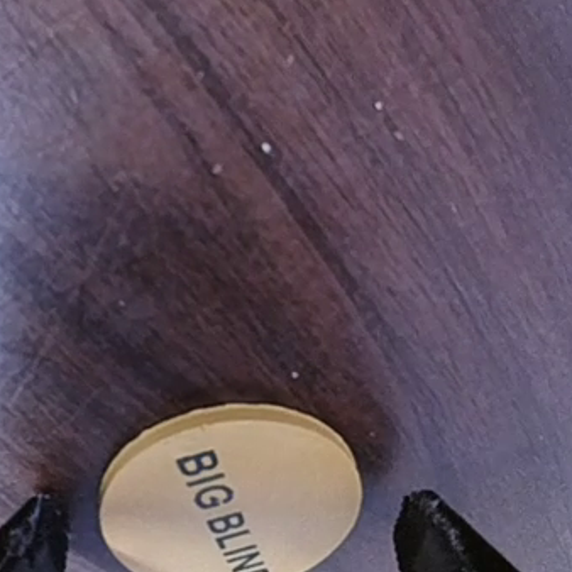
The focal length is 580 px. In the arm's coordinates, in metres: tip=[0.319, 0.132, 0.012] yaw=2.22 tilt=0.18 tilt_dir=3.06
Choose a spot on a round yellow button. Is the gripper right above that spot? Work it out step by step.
Round yellow button: at (232, 498)
Going straight down, the gripper lands at: (232, 526)
Offset right in the image ≈ 0.000 m
Offset up in the image ≈ 0.009 m
Image right, in the arm's axes = (cos(yaw), sin(yaw)) = (cos(2.22), sin(2.22)) = (-0.605, 0.797)
Image up, in the arm's axes = (-sin(yaw), cos(yaw)) = (-0.797, -0.605)
Move = offset right · image right + offset up · image up = 0.000 · (-0.605, 0.797) + 0.009 · (-0.797, -0.605) = (-0.007, -0.005) m
Target = tip + move = (0.319, 0.132) + (-0.007, -0.005) = (0.312, 0.127) m
Distance to move = √((-0.007)² + (-0.005)²) = 0.009 m
Lined up (within 0.02 m)? 0.009 < 0.02, so yes
